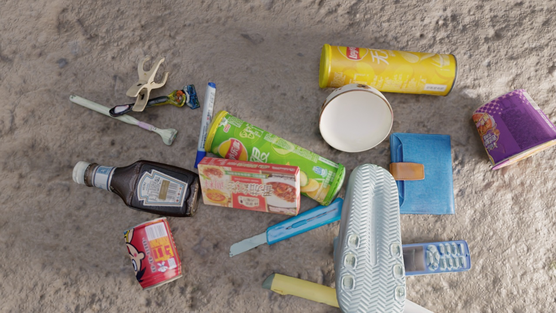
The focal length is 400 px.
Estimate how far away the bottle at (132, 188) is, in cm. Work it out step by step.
Opposite edges: (72, 170), (199, 197)
Real size across the view ≈ 20.3 cm
Size in pixels = √((199 − 72)² + (197 − 170)²) = 130 px
Distance from the camera = focal length × real size / size in pixels = 400 × 20.3 / 130 = 62.5 cm
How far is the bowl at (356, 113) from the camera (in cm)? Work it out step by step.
Opposite edges: (319, 117), (393, 117)
Real size across the view ≈ 11.9 cm
Size in pixels = 393 − 319 = 74 px
Distance from the camera = focal length × real size / size in pixels = 400 × 11.9 / 74 = 64.3 cm
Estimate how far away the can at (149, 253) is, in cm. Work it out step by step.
Opposite edges: (143, 222), (163, 284)
Real size across the view ≈ 9.8 cm
Size in pixels = √((163 − 143)² + (284 − 222)²) = 65 px
Distance from the camera = focal length × real size / size in pixels = 400 × 9.8 / 65 = 60.3 cm
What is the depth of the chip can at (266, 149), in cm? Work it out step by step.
Opposite edges: (209, 126), (341, 188)
Real size across the view ≈ 22.8 cm
Size in pixels = √((341 − 209)² + (188 − 126)²) = 146 px
Distance from the camera = focal length × real size / size in pixels = 400 × 22.8 / 146 = 62.5 cm
